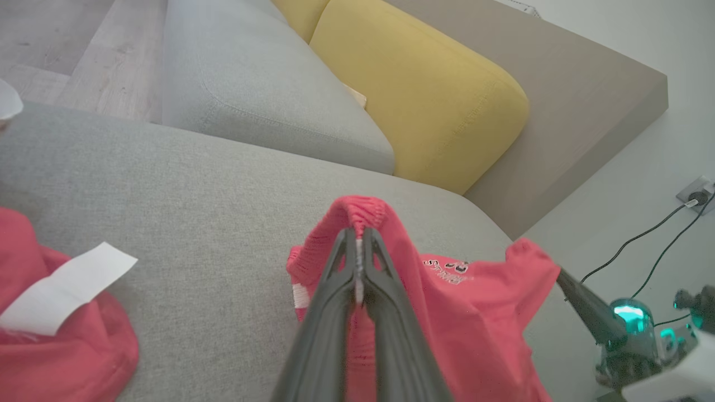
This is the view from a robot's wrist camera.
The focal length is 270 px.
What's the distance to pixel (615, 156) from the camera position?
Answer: approx. 91.5 cm
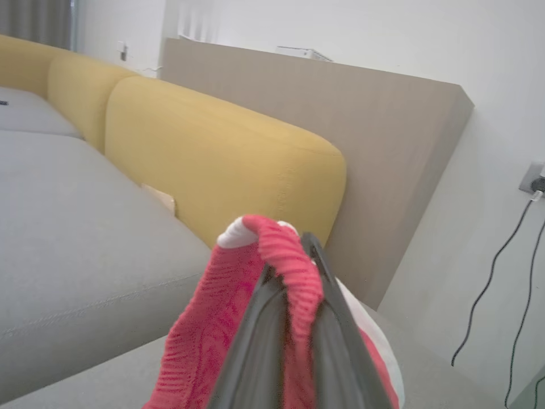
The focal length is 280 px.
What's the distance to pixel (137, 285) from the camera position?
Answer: approx. 54.2 cm
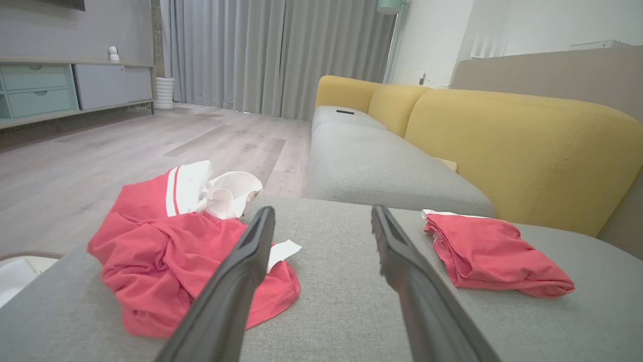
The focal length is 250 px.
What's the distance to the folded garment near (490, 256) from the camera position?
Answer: approx. 33.9 cm
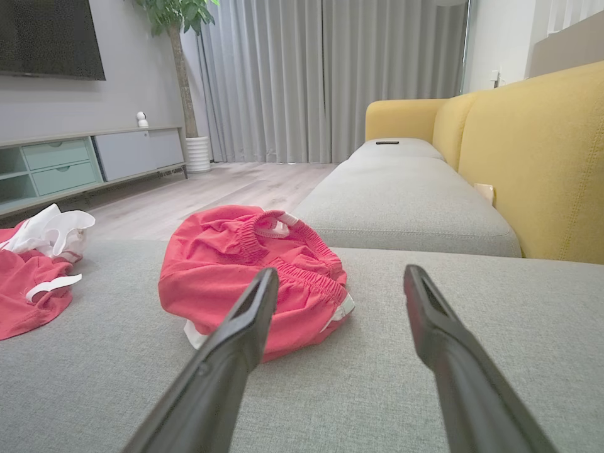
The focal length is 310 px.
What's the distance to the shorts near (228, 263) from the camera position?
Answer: approx. 30.4 cm
